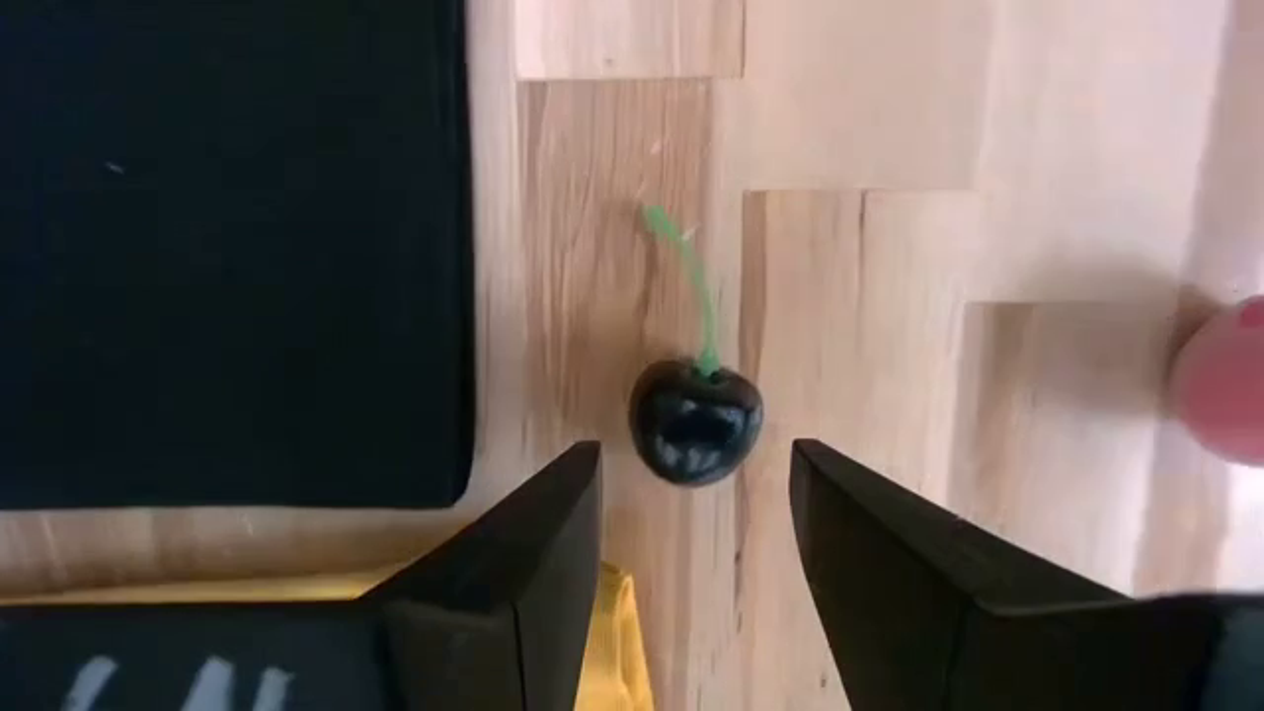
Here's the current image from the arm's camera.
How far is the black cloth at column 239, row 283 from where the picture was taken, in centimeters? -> around 11.7 cm
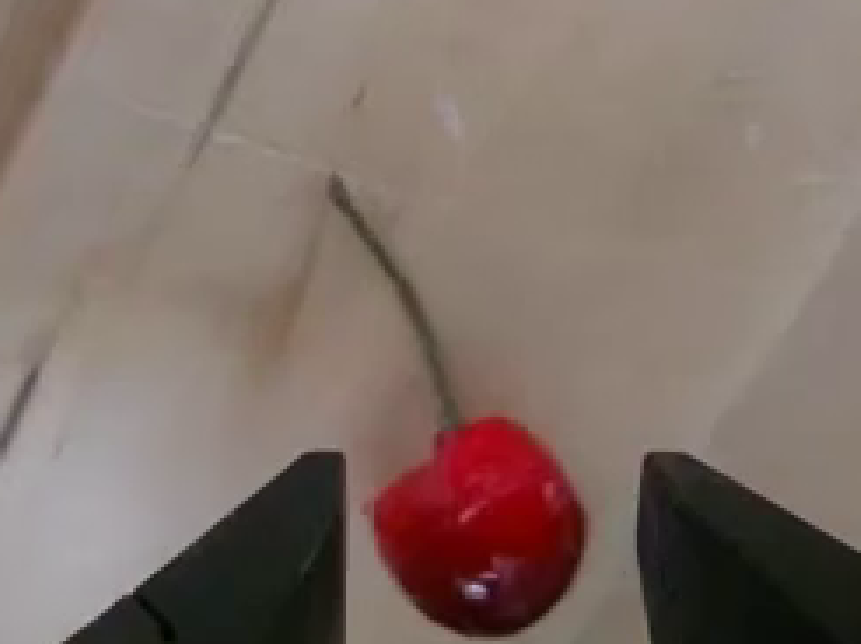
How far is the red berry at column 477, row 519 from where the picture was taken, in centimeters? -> around 11.6 cm
